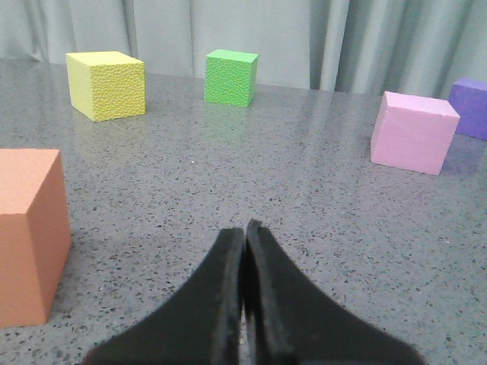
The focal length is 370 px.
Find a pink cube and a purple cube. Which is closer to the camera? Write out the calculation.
Pink cube: at (415, 128), depth ~ 34.7 cm
Purple cube: at (467, 99), depth ~ 46.5 cm
Depths: 34.7 < 46.5
Answer: pink cube
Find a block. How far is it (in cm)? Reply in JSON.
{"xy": [34, 220], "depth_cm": 15.6}
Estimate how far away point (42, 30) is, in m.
0.610
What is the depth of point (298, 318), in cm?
6.9
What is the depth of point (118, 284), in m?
0.198
